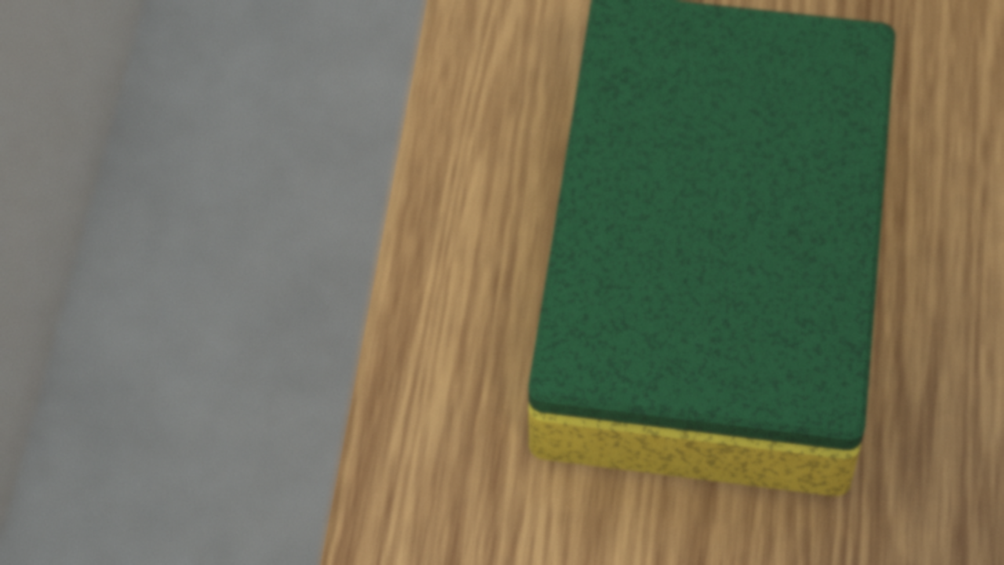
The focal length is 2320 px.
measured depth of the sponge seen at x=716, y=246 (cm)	40.2
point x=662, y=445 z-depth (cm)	39.5
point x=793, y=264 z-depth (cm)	40.0
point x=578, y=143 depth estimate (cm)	41.4
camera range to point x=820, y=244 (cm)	40.2
